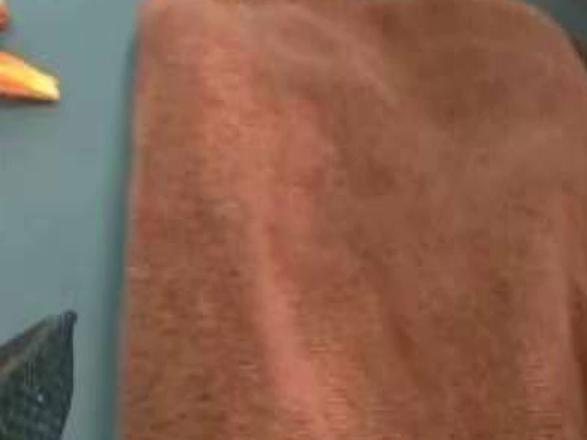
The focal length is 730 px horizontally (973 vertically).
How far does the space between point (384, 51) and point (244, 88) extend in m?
0.06

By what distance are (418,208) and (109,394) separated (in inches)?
3.02

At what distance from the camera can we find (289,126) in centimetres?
17.6

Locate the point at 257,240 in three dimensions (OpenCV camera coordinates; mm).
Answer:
(-7, 4, 144)

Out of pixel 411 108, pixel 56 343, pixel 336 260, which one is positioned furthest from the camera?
pixel 411 108

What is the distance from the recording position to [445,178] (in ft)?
0.56

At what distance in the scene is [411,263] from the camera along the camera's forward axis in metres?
0.15

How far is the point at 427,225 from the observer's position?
159 mm

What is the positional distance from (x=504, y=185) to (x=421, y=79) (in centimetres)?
4.8

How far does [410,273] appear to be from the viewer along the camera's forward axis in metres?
0.15

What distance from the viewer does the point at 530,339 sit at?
0.460ft

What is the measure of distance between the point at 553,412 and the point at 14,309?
4.97 inches

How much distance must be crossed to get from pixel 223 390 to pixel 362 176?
0.06 m

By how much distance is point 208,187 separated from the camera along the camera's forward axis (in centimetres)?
15.1

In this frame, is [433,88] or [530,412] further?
[433,88]

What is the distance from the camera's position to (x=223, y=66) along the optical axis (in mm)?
180

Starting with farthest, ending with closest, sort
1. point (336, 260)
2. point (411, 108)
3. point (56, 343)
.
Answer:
1. point (411, 108)
2. point (336, 260)
3. point (56, 343)

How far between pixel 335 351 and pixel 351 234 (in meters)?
0.03

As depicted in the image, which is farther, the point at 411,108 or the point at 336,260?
the point at 411,108

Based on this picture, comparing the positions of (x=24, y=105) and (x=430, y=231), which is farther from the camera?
(x=24, y=105)

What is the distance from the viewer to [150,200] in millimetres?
154

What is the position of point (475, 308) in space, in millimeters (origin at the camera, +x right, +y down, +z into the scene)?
(36, 13, 144)

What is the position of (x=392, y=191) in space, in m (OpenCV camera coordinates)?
(0.022, -0.004, 0.166)
